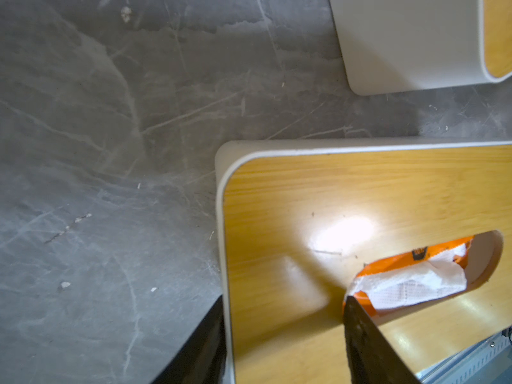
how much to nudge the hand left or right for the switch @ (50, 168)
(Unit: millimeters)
Not found.
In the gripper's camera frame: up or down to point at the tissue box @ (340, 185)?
Up.
